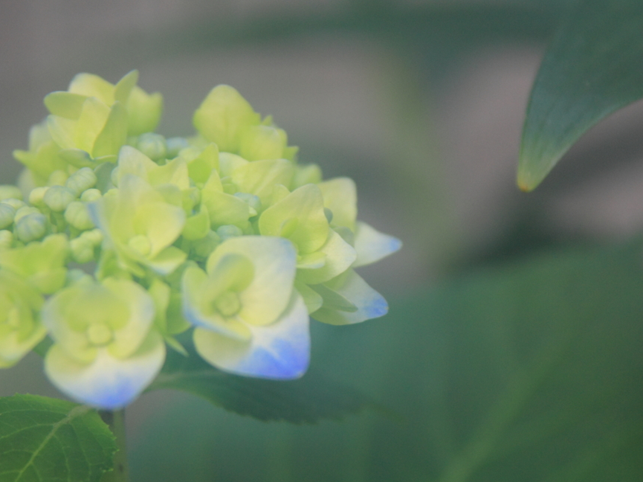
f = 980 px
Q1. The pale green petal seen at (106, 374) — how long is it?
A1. I'd say 17 mm.

